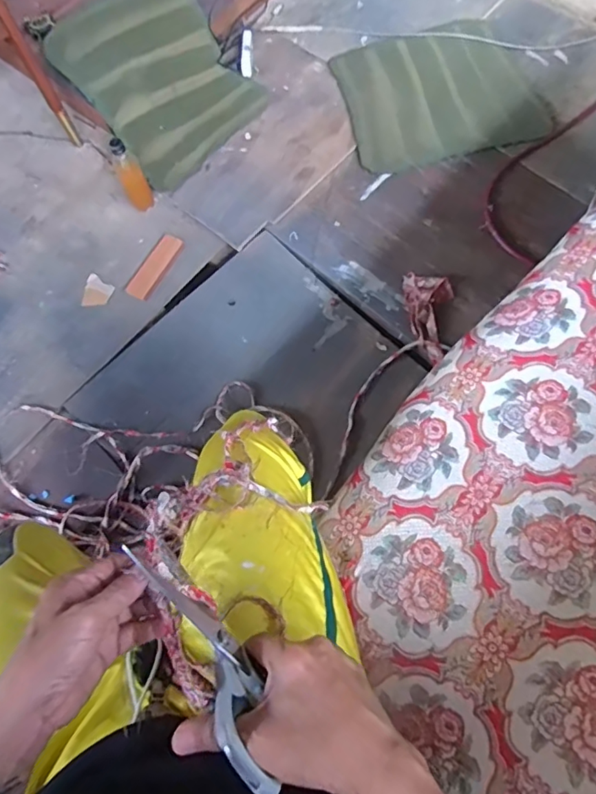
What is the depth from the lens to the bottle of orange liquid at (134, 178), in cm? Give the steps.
Edge pixels: (110, 139), (148, 209)
True span across the view ≈ 18.8 cm
Span in the image = √((148 - 110)² + (209 - 139)²) = 80 px
Focal length ≈ 510 px
Depth = focal length · true span / span in the image = 510 · 18.8 / 80 = 119.8 cm
